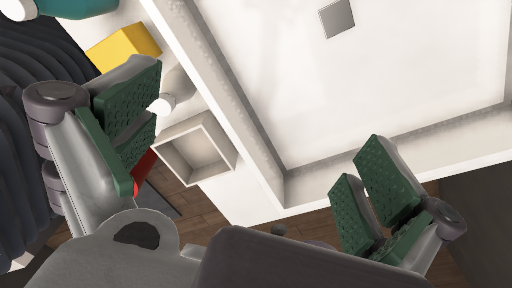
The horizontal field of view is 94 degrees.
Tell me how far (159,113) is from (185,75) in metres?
0.078

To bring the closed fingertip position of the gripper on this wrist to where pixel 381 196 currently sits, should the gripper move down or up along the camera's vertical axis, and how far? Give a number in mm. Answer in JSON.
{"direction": "down", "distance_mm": 27}

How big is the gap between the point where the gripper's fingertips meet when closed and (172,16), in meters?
0.259

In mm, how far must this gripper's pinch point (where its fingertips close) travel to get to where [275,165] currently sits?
391

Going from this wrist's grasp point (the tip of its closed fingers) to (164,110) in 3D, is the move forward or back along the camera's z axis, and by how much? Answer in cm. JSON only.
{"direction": "forward", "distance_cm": 18.9}

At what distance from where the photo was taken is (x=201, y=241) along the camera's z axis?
2.044 meters

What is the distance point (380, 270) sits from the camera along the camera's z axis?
31mm

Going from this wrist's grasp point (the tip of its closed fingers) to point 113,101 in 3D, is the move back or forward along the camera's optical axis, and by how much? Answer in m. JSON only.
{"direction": "back", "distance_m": 0.053}

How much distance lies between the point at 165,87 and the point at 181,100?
28 mm

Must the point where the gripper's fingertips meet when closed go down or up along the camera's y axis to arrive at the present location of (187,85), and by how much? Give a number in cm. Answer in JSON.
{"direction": "up", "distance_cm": 8.5}

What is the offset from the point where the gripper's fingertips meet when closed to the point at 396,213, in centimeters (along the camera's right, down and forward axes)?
(5.6, 3.2, -3.8)

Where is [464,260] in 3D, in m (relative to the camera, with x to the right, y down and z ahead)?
(1.335, 0.746, 1.544)

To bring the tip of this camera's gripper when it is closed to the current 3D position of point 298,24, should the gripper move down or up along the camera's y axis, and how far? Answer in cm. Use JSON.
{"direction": "up", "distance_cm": 17.7}

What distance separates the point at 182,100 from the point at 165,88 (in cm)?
3.0

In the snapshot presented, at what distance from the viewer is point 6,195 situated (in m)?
0.453

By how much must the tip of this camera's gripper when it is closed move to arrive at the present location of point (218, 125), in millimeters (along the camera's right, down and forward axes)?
(-76, -33, 345)

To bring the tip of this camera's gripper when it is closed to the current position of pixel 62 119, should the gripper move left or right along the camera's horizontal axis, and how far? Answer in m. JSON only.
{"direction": "left", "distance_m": 0.057}

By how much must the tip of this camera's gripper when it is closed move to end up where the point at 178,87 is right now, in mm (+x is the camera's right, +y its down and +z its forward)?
(-114, -78, 214)

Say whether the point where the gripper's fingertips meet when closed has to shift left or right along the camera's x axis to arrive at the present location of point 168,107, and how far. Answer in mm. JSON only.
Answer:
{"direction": "left", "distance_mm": 118}

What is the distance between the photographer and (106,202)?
0.056m
